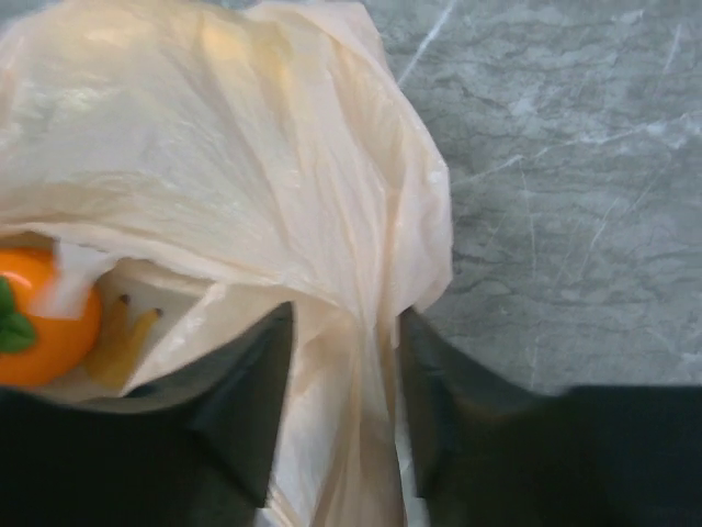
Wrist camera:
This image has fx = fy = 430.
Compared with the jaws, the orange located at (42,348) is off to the left.
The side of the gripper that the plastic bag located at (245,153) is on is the left.
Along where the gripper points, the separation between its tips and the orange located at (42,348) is 2.7 centimetres.
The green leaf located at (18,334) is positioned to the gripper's left.
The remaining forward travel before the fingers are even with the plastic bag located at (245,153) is 9.2 centimetres.
